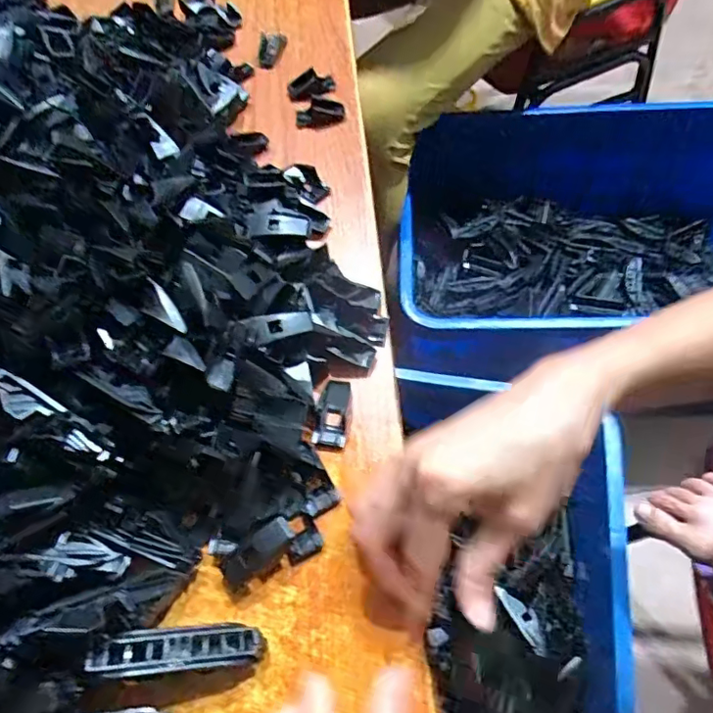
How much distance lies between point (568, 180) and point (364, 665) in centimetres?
95.7

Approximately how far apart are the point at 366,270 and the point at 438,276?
45.3cm

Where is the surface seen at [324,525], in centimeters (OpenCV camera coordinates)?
(-1.7, 9.2, 29.7)

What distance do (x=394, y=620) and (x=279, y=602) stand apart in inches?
2.32

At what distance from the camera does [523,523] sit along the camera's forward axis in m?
0.231

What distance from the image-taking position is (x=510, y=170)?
1.007 m

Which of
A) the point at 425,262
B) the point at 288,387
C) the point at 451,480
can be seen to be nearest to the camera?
the point at 451,480

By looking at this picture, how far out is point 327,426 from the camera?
0.323 m

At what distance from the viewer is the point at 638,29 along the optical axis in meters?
0.912

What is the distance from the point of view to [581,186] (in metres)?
1.009

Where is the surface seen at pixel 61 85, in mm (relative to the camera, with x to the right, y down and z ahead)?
(-219, -201, 405)

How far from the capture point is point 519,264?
78.9cm

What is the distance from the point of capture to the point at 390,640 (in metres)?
0.268

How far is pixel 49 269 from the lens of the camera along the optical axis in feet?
1.018

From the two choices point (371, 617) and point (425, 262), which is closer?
point (371, 617)

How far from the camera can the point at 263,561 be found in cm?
28.9

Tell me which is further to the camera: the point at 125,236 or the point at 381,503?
the point at 125,236

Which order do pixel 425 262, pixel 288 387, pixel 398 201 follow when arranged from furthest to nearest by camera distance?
pixel 425 262 → pixel 398 201 → pixel 288 387

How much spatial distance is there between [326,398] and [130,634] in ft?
0.514

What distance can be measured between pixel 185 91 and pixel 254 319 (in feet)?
0.763

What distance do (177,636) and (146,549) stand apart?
0.148 ft

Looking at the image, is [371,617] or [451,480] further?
[371,617]

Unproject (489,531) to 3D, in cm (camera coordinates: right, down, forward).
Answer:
(5.7, 7.5, 23.5)
